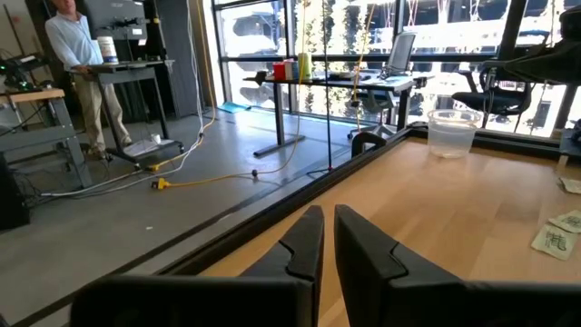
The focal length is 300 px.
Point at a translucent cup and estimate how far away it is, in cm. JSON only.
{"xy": [452, 127], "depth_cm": 59.7}
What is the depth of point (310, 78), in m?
2.295
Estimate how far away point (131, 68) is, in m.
2.620
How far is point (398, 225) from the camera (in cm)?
41.7
